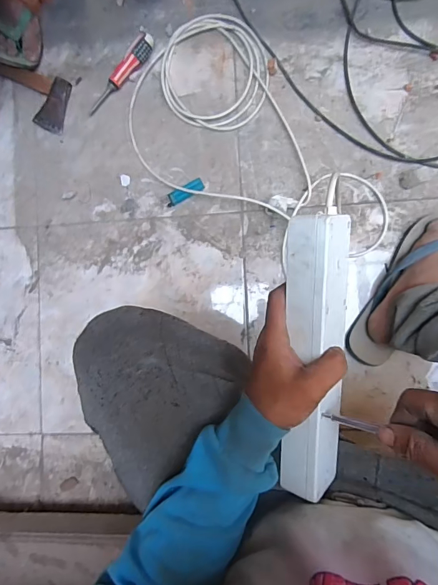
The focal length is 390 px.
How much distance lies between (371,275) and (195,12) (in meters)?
0.598

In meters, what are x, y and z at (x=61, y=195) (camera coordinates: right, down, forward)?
(-0.302, -0.185, 0.756)

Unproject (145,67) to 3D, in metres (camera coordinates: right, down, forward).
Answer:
(-0.139, -0.427, 0.747)

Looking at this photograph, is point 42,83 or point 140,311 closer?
point 140,311

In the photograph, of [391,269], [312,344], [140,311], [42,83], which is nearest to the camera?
[312,344]

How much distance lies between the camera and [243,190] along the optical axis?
725 millimetres

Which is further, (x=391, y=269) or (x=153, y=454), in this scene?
(x=391, y=269)

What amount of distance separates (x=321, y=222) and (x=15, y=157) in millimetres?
696

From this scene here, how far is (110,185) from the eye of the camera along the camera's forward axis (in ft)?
2.461

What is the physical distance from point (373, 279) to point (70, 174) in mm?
597

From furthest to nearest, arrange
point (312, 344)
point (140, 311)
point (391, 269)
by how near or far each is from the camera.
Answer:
1. point (391, 269)
2. point (140, 311)
3. point (312, 344)

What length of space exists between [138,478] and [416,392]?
0.886 ft

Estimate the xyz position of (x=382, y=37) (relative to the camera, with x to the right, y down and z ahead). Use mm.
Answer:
(297, -464, 717)

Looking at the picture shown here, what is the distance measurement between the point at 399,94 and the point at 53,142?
64.9cm

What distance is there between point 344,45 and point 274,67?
0.131 metres

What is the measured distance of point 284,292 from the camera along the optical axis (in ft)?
1.170

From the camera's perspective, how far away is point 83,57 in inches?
30.35

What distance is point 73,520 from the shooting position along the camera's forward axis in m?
0.681

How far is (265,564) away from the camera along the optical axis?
0.325 metres

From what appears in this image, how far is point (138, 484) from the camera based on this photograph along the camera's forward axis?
394 mm

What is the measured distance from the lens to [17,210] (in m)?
0.768

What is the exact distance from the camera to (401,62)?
710 mm

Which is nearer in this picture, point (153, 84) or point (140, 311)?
point (140, 311)
